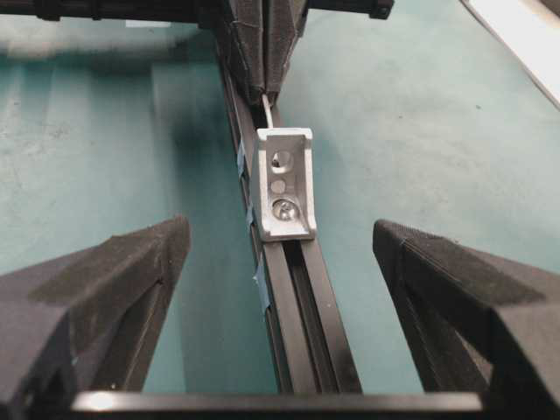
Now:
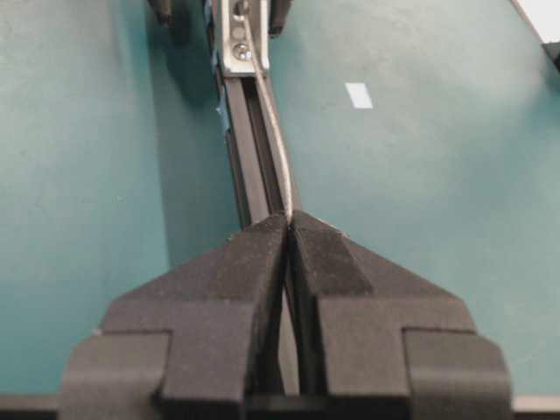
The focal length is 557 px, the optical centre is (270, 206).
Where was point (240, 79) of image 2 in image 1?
[281, 243]
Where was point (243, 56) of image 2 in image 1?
[285, 215]
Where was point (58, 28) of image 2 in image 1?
[75, 183]
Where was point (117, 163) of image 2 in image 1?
hidden
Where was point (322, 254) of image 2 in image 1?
on the gripper
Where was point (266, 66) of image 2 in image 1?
[313, 227]
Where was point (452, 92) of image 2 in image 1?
[529, 235]
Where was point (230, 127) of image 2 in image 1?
[271, 303]
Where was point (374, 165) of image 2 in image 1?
hidden
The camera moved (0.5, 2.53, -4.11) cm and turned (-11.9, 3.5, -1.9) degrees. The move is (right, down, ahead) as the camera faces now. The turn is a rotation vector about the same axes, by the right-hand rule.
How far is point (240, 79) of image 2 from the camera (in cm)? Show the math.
Match in image 1: (281, 243)
Lens distortion: small
With the camera's turn undone = (281, 243) rotated by (11.9, -3.5, 1.9) degrees = (247, 126)
Shift in y = 126 - 79 = 47 px
Pixels from centre = 126 - 206 = -80 px
Depth = (focal length * move down - pixels from centre * move ahead) / shift = (557 * 2.53 - (-80) * (-4.11)) / 47 = (1409.21 - 328.8) / 47 = 1080.41 / 47 = 23.0 cm
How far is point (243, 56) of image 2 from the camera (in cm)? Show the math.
Match in image 1: (285, 215)
Lens distortion: small
With the camera's turn undone = (285, 215) rotated by (11.9, -3.5, 1.9) degrees = (252, 98)
Shift in y = 98 - 56 = 42 px
Pixels from centre = 98 - 206 = -108 px
Depth = (focal length * move down - pixels from centre * move ahead) / shift = (557 * 2.53 - (-108) * (-4.11)) / 42 = (1409.21 - 443.88) / 42 = 965.33 / 42 = 23.0 cm
